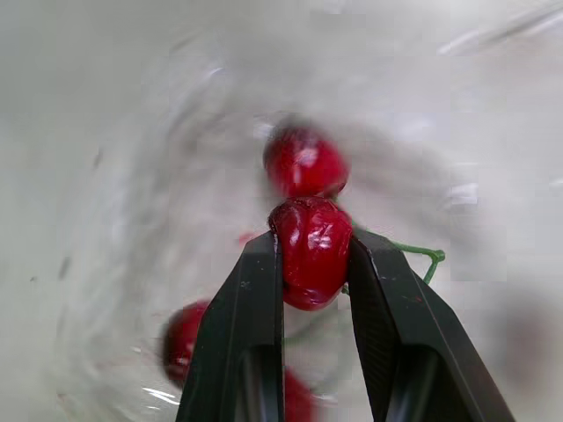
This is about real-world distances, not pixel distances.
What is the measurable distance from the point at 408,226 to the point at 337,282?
64mm

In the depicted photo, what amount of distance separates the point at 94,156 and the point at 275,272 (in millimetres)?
104

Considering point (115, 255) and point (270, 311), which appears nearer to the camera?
point (270, 311)

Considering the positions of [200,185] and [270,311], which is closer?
[270,311]

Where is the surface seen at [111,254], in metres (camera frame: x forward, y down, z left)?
(0.138, 0.017, 0.069)

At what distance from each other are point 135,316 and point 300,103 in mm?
108

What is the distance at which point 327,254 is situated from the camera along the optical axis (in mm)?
85

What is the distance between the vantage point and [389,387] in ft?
0.211

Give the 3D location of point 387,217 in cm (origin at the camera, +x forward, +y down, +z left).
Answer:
(13.9, 0.2, -4.1)

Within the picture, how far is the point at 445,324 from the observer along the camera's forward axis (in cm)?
6.2

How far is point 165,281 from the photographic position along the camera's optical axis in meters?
0.138

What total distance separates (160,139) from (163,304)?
0.066m

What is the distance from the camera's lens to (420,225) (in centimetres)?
13.7

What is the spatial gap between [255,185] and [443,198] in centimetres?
7.5

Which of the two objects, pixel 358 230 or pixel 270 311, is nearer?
pixel 270 311

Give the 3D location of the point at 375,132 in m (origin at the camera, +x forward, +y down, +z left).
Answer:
(0.137, -0.032, -0.036)

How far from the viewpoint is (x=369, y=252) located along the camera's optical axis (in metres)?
0.078

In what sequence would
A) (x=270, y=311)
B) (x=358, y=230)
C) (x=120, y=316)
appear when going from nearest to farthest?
(x=270, y=311) → (x=358, y=230) → (x=120, y=316)

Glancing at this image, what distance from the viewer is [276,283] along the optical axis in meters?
0.072

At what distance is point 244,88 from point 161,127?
0.122 feet

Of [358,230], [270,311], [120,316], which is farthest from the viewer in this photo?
[120,316]

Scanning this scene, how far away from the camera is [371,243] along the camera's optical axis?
83 millimetres

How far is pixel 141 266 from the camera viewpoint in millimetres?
138
